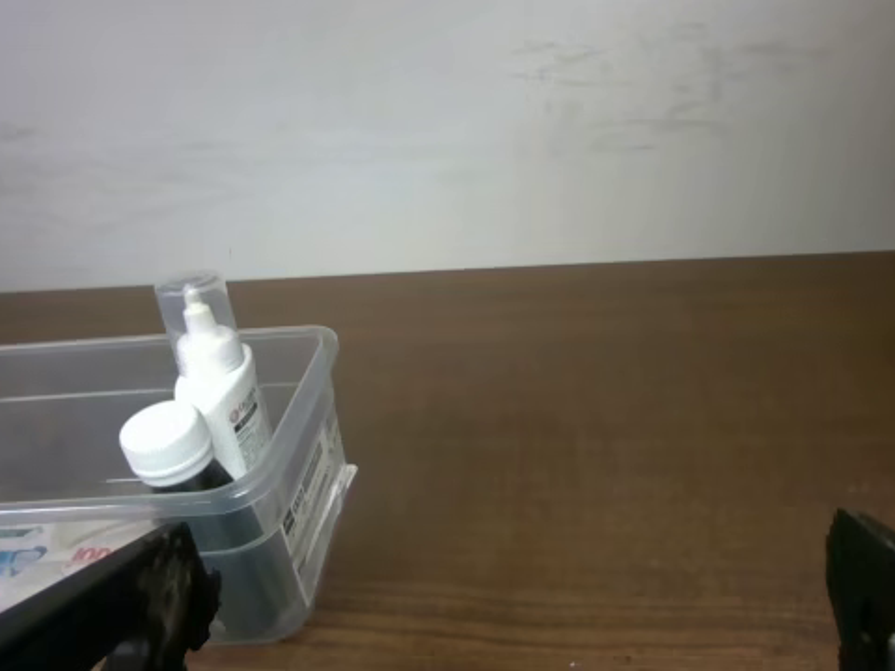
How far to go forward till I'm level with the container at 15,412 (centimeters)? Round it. About 23 cm.
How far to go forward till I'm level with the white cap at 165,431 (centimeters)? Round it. About 13 cm.
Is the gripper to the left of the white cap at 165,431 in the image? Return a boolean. False
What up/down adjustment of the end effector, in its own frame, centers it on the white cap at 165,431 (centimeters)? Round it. Down by 6 cm.
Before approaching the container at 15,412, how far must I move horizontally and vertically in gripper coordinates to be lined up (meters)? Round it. Left by 0.28 m, down by 0.12 m.
